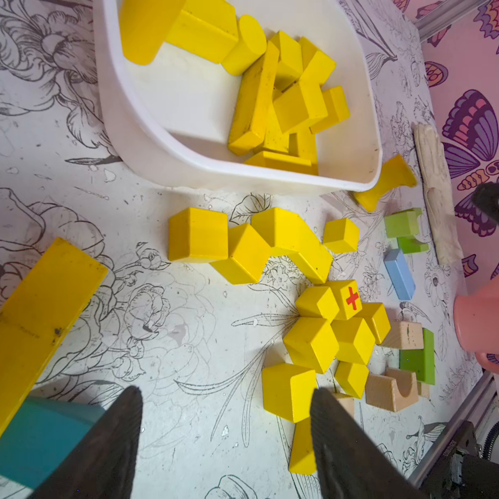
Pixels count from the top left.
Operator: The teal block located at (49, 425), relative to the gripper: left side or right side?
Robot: left
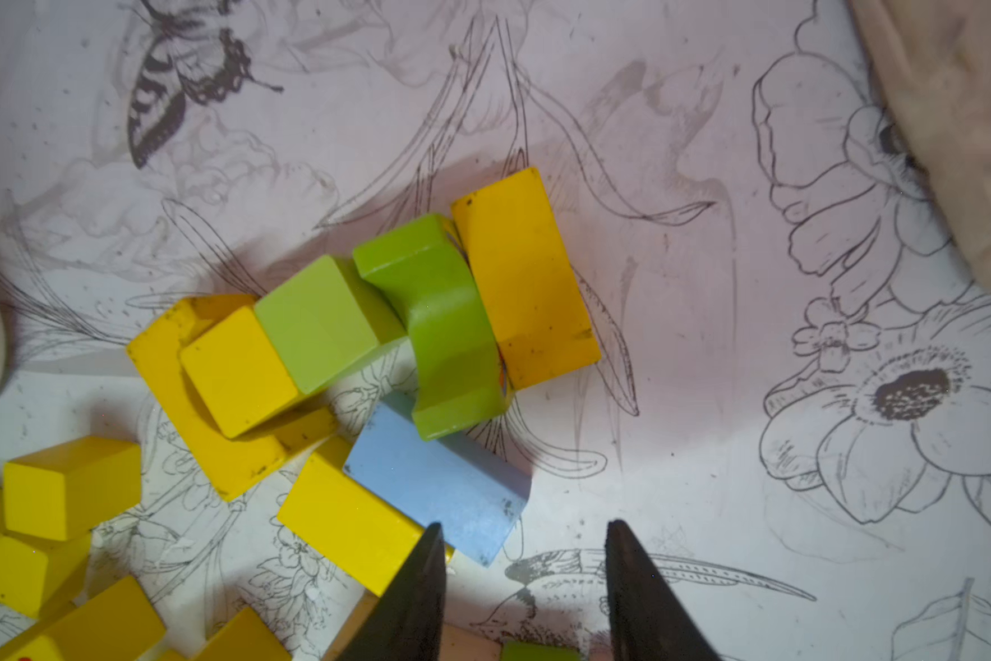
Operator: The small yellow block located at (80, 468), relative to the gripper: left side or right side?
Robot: left
